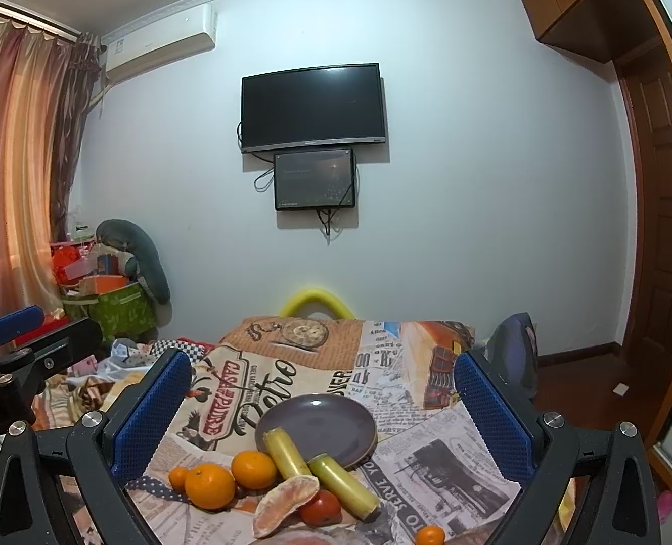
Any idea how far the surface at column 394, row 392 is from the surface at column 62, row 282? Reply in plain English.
The segment joining the surface at column 394, row 392 and the surface at column 62, row 282 has a length of 1.76 m.
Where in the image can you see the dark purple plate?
column 318, row 424
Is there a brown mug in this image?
No
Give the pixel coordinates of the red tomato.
column 321, row 507
